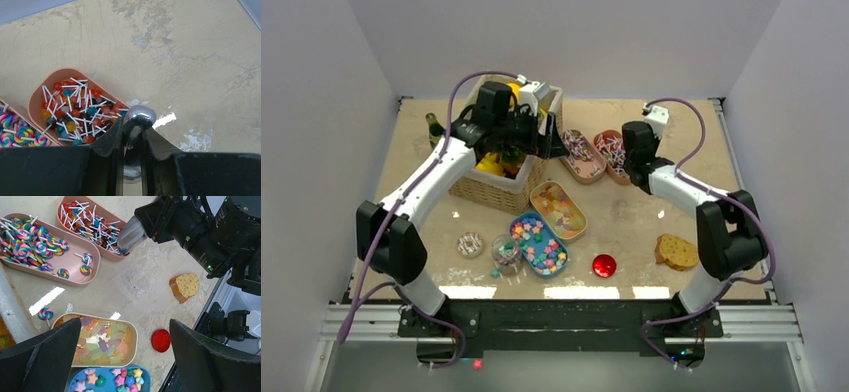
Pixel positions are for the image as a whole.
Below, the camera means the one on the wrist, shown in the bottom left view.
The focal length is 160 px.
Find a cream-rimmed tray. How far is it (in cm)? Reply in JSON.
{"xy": [135, 337], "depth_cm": 38.1}
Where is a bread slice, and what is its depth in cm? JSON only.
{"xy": [184, 286], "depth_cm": 51.5}
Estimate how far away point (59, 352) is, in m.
0.103
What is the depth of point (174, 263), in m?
0.540
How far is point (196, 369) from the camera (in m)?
0.087
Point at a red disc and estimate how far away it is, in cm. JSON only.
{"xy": [161, 339], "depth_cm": 46.1}
